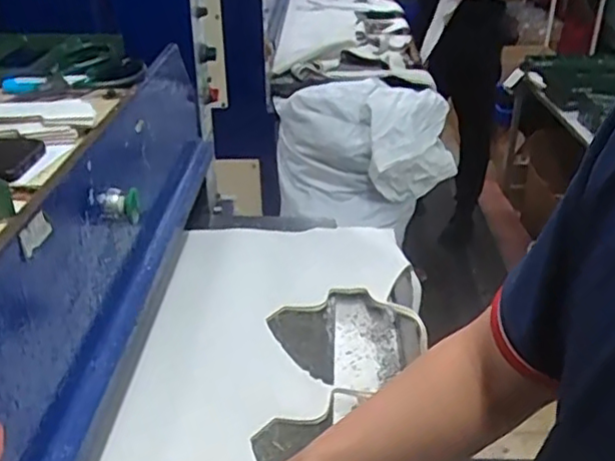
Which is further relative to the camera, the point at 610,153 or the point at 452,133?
the point at 452,133

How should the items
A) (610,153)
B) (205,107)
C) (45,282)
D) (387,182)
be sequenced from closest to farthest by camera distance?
(610,153) < (45,282) < (205,107) < (387,182)

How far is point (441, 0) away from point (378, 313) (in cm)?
162.7

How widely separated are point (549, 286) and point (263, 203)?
158.9 cm

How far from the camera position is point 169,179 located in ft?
3.15

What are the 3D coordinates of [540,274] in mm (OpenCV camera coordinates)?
(141, 26, 392)

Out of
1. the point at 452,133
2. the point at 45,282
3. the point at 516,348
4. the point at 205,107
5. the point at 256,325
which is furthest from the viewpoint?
the point at 452,133

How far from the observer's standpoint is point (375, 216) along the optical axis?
1708mm

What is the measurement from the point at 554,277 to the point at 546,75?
95.90 inches

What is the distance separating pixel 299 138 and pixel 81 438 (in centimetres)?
118.0

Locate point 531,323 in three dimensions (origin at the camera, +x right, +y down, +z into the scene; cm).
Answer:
(14.0, 5.8, 40.7)

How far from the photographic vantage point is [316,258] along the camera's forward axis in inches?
43.29

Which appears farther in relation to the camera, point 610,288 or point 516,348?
point 516,348

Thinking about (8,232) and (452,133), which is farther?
(452,133)

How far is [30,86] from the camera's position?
0.75m

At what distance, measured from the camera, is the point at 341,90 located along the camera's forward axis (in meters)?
1.69

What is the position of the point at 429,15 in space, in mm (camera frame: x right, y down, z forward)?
(421, -744, 2246)

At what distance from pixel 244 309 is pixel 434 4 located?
164.9cm

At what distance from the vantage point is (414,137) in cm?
157.2

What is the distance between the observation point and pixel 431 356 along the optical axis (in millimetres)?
519

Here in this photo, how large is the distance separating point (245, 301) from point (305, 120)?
764mm

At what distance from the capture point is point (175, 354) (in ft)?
2.96

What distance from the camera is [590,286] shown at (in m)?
0.30
